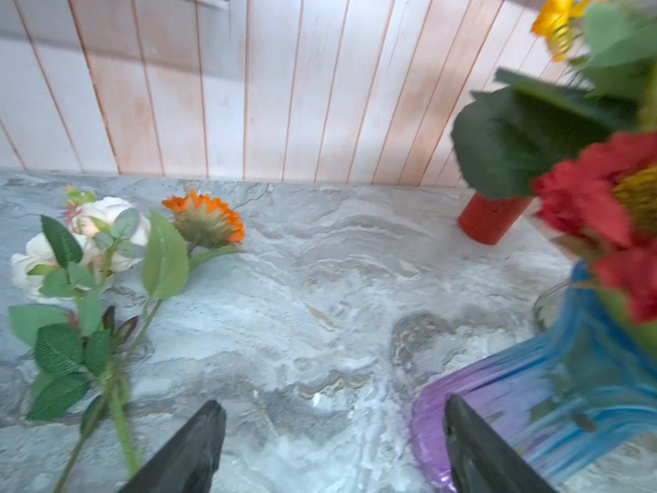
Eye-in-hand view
To crop away whatever lies beyond the red flower at pixel (580, 209), on the side opposite the broad leaf at pixel (59, 344), which edge of the image would you trim, right or left? Answer: right
A time-of-flight sensor at the camera times light round trips. Which gives the longer round trip: the red flower at pixel (580, 209) or the broad leaf at pixel (59, 344)? Answer: the broad leaf
Which should a helper touch first if told to work through the objects from left to right in this photo, the red flower at pixel (580, 209) or the broad leaf at pixel (59, 344)? Answer: the broad leaf
With a dark bar growing down from the image's top, would the broad leaf at pixel (59, 344) stay uncovered longer than the red flower at pixel (580, 209)? Answer: yes
